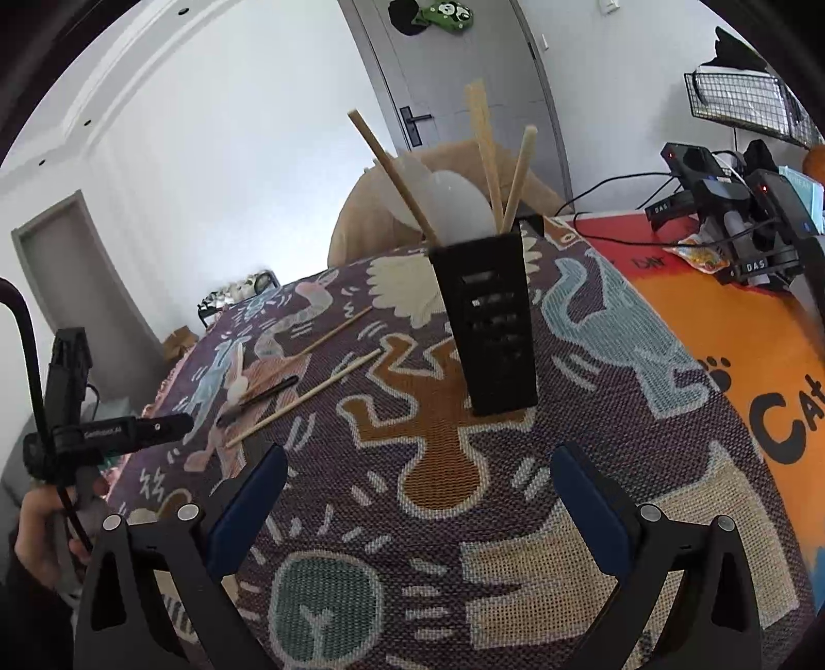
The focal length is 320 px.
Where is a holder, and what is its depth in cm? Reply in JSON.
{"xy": [482, 280], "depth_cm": 15.4}
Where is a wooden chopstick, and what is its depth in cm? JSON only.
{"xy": [356, 364], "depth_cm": 30.3}
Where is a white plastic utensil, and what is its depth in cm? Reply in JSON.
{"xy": [459, 215], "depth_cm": 13.9}
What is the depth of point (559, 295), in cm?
29.5
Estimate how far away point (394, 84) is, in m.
1.169
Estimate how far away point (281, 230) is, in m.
1.716
